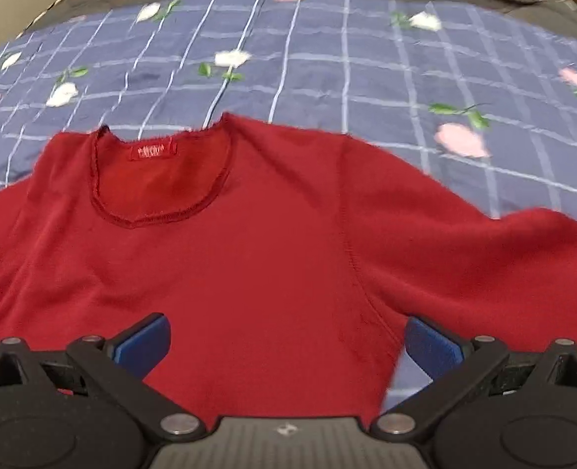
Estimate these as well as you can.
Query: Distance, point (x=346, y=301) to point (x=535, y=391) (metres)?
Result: 0.173 metres.
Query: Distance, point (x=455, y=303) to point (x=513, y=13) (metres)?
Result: 0.589 metres.
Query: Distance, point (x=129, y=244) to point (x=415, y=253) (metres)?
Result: 0.218 metres.
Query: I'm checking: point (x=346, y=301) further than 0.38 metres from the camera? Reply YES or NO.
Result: NO.
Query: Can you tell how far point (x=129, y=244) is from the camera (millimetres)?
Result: 278 millimetres.
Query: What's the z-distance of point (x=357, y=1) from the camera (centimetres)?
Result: 44.0 centimetres.
